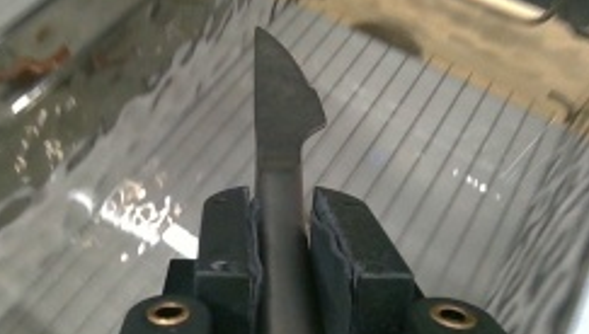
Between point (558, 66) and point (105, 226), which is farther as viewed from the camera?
point (558, 66)

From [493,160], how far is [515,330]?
102mm

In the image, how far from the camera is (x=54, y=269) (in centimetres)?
19.5

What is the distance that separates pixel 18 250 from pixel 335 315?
0.164m

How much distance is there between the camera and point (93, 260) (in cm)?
19.8

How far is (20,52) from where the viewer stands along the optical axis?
166 mm

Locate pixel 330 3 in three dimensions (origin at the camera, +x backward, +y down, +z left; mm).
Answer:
(-285, -85, -18)

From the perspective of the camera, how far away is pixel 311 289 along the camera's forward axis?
0.316 ft

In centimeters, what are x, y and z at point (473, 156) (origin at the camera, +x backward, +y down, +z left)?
(-24.5, -0.4, -7.8)

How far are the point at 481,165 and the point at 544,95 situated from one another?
50 mm

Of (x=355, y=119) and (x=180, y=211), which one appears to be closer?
(x=180, y=211)

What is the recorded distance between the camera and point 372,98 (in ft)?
0.844

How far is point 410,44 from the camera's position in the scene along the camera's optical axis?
279mm

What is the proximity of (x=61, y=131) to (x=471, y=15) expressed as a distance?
0.190 meters

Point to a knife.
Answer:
[284,112]

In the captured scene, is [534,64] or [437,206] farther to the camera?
[534,64]

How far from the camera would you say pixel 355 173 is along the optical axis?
0.233m

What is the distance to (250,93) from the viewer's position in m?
0.251
